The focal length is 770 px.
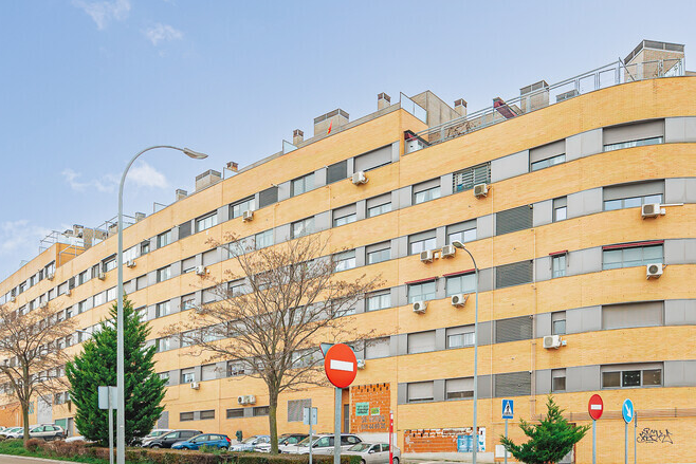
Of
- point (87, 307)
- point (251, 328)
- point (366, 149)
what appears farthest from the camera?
point (87, 307)

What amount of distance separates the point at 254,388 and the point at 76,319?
3353 cm

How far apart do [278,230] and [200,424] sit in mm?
16318

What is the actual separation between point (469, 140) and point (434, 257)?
21.9ft

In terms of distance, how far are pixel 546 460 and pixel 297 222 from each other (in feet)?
106

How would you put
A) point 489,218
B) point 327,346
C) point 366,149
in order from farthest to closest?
point 366,149 → point 489,218 → point 327,346

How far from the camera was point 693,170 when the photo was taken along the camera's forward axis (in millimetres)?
33391

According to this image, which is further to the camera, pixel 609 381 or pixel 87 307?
pixel 87 307

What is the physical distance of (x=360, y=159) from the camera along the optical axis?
157 feet

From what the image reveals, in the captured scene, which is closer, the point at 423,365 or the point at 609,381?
the point at 609,381

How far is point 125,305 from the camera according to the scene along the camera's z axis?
44.0m

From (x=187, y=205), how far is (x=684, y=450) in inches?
1667

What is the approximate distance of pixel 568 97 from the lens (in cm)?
3854

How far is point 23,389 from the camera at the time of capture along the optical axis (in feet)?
176

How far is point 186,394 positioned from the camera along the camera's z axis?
194 ft

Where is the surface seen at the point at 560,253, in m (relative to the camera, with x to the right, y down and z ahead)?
(10.19, 1.01, 36.37)

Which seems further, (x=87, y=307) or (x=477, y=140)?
(x=87, y=307)

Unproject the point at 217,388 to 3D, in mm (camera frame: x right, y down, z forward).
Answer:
(-9420, 11327, 56029)

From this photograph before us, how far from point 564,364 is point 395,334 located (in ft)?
36.4

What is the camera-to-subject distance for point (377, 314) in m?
45.2

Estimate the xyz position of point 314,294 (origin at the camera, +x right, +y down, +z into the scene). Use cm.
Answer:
(-140, 264, 3257)

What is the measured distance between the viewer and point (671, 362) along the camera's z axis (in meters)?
32.6

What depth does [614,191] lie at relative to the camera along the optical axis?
35.1 m
